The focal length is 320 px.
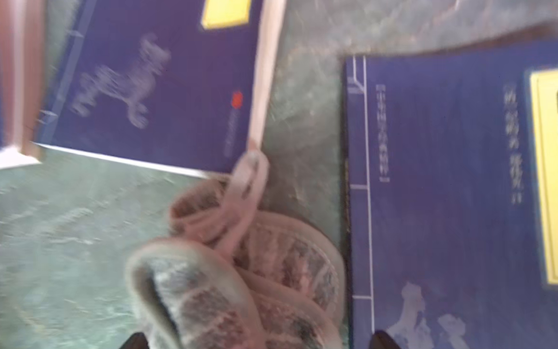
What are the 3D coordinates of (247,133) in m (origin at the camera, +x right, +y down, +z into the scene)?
(-0.016, -0.019, 0.157)

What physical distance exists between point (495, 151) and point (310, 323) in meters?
0.12

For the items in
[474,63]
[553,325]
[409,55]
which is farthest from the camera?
[409,55]

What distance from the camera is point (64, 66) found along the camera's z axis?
0.18m

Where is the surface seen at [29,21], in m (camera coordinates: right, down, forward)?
(-0.156, -0.089, 0.191)

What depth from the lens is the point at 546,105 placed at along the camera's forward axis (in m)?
0.16

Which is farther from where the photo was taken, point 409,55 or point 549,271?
point 409,55

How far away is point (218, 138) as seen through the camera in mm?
163

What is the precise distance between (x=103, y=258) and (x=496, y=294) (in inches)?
7.74

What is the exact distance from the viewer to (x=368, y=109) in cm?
17.8

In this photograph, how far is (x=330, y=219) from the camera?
0.18 metres

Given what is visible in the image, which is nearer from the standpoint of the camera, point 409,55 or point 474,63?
point 474,63

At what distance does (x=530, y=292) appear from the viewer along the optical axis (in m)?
0.15

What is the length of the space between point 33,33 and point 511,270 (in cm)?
29.0

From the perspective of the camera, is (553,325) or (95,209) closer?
(553,325)

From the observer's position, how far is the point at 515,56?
6.62 inches

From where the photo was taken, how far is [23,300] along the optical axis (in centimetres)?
16.9

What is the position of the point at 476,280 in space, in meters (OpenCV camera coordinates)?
(0.090, 0.045, 0.156)

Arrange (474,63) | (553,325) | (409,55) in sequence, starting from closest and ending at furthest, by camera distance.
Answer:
1. (553,325)
2. (474,63)
3. (409,55)

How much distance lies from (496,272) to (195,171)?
14.8 cm

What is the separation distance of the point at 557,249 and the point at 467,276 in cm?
3.9

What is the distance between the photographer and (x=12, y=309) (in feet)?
0.55

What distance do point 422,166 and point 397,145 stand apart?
16 mm
